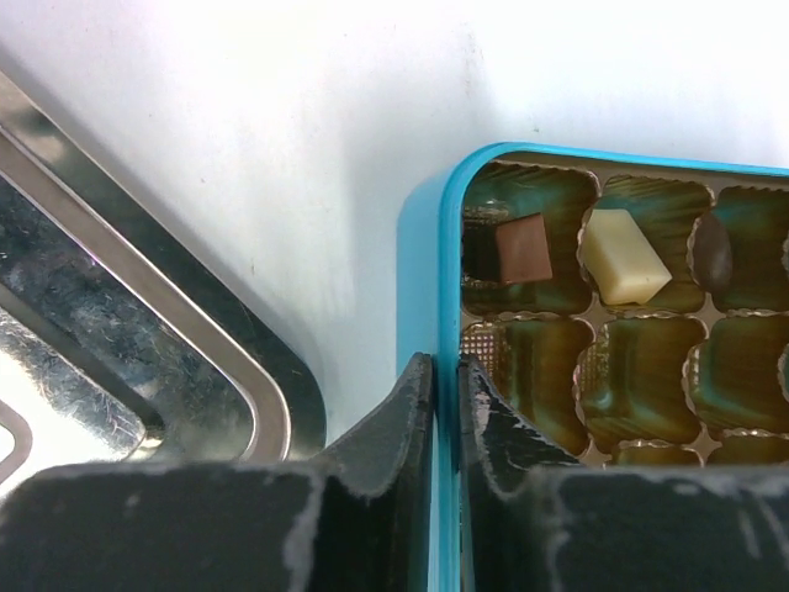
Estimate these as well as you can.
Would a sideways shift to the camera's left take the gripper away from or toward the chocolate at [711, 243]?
away from
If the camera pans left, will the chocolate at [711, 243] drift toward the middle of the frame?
no
